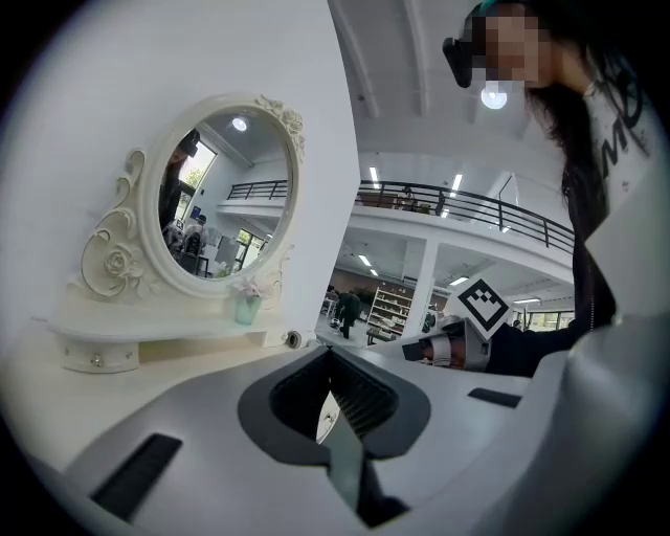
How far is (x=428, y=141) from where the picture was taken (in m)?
2.87

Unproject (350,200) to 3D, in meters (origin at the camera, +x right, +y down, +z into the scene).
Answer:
(0.138, -0.549, 1.201)

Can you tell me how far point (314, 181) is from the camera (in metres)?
0.69

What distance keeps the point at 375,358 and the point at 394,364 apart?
1.2cm

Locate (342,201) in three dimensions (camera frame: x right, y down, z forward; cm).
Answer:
(7.1, -47.8, 106.5)

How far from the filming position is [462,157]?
9.013ft

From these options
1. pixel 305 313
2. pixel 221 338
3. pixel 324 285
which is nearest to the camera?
pixel 221 338

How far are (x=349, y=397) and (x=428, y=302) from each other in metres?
2.79

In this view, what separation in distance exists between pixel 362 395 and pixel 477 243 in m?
3.25

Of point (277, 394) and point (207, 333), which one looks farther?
point (207, 333)

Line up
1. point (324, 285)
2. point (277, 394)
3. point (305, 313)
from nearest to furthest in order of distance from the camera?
point (277, 394), point (305, 313), point (324, 285)

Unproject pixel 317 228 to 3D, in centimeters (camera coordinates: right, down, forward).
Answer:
(-8.3, -22.0, 84.4)

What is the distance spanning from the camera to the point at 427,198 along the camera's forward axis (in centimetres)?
293.9

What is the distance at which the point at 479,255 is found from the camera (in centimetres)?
227.0

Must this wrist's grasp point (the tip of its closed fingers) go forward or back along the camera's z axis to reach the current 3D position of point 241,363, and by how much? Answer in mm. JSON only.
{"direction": "forward", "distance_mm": 257}

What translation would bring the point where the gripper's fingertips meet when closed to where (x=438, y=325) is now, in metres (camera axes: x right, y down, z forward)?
(0.114, 0.012, 0.048)

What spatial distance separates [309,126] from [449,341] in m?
0.80

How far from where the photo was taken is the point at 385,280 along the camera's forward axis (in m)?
5.20

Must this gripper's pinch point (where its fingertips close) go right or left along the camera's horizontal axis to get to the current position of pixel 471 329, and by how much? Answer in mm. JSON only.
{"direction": "right", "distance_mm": 138}

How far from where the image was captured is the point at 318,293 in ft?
3.55

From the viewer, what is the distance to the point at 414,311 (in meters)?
2.37

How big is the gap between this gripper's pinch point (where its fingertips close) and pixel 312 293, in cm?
89.7

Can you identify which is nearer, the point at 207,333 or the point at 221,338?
the point at 207,333

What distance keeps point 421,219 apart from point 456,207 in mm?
1101

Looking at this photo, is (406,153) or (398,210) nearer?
(398,210)

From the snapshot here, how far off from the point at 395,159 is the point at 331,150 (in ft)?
14.18

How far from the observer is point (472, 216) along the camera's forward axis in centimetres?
257.5
